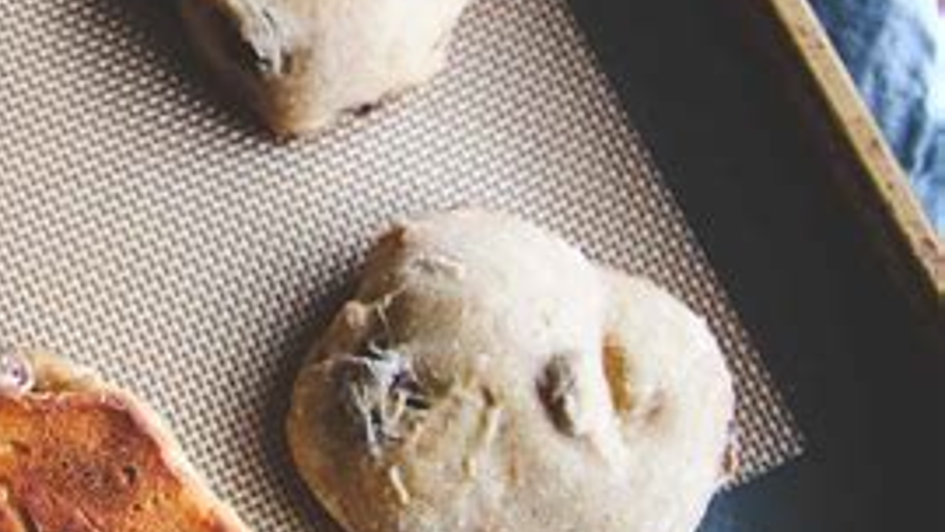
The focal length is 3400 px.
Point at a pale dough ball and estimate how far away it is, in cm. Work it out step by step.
Position in the image: (512, 421)
Endpoints: (320, 337), (705, 505)
Span in pixels = sqrt((705 - 320)^2 + (505 - 337)^2) = 420 px
True span: about 6.6 cm
Distance from the camera = focal length * true span / span in pixels = 3400 * 6.6 / 420 = 53.4 cm
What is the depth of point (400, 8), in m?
0.55
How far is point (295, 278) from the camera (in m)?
0.55
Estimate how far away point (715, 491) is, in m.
0.56
